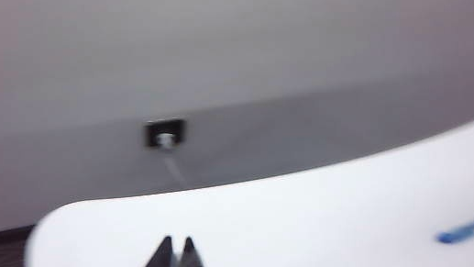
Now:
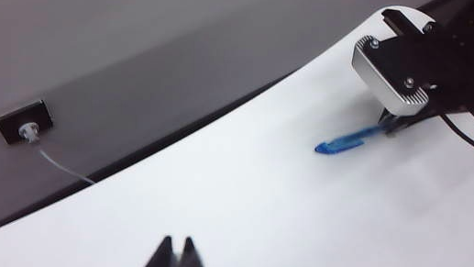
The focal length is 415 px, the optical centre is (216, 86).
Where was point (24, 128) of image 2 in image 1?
[160, 137]
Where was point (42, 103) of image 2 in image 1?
[185, 120]
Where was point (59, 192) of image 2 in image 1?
hidden
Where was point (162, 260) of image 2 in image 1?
on the gripper
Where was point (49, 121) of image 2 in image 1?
[180, 138]
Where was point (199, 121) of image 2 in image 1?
hidden
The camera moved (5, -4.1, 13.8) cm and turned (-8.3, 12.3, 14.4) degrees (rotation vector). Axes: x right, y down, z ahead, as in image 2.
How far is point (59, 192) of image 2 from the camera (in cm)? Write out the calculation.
Same point in image 1: hidden, so can't triangulate
Depth by eye ≈ 100.2 cm
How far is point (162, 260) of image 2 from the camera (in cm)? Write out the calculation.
Same point in image 1: it moves with the camera, so can't triangulate
Depth by eye ≈ 8.6 cm
